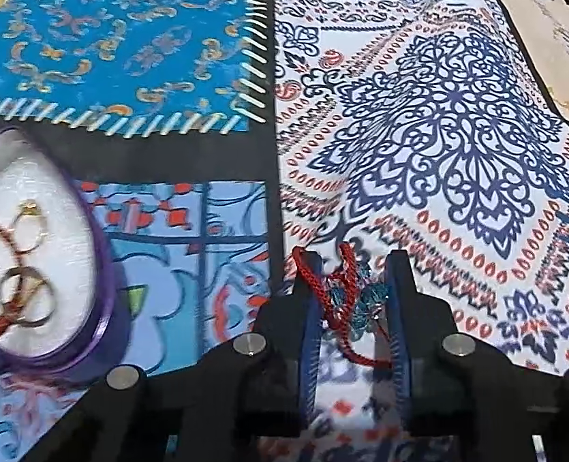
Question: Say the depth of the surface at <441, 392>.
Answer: Maybe 7.2 cm.

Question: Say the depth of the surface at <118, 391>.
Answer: Maybe 7.4 cm.

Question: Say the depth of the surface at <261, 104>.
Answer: Maybe 21.1 cm.

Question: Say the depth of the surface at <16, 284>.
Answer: Maybe 12.7 cm.

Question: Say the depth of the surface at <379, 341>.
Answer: Maybe 11.5 cm.

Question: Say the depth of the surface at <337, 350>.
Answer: Maybe 11.4 cm.

